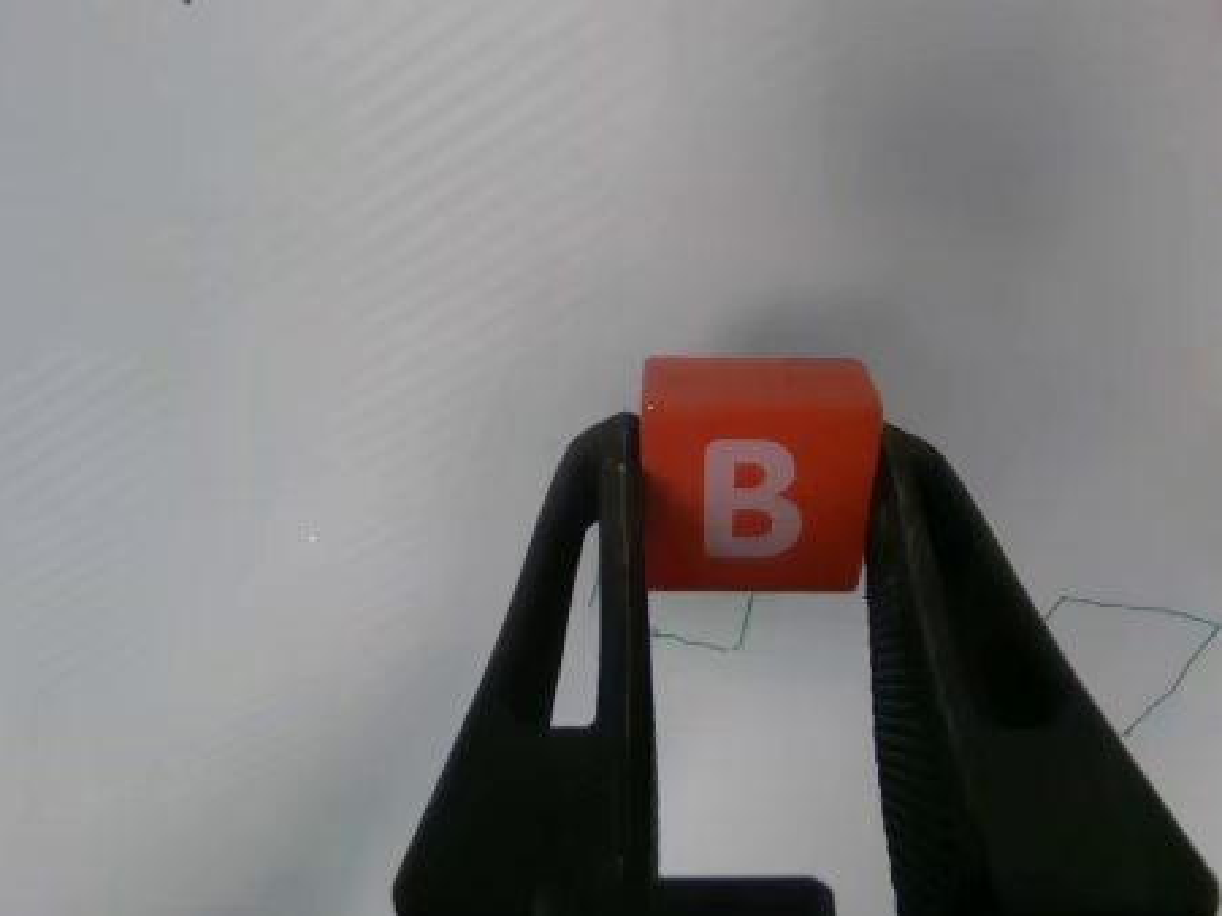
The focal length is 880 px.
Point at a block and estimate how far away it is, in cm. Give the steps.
Position in the image: (757, 424)
Edge pixels: (643, 474), (873, 474)
Apparent size = 873 − 643 = 230 px
Actual size ≈ 2.9 cm
Depth = focal length × actual size ÷ apparent size = 880 × 2.9 ÷ 230 = 11.1 cm
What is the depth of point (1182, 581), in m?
0.205
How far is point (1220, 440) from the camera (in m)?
0.187
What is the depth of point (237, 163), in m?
0.166
